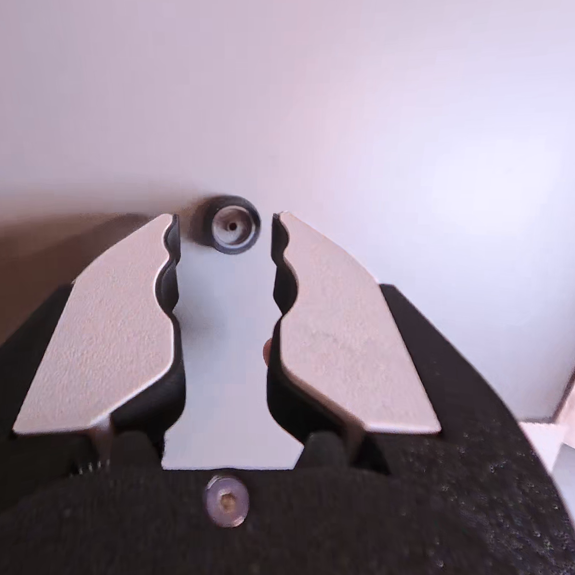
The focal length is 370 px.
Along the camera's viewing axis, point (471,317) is 20.3 centimetres out.
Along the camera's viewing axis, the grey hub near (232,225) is 15.1 centimetres out.
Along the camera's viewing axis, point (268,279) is 17.1 centimetres out.
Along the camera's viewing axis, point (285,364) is 7.6 centimetres out.
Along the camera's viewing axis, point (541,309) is 21.1 centimetres out.
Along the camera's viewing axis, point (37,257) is 14.2 centimetres out.
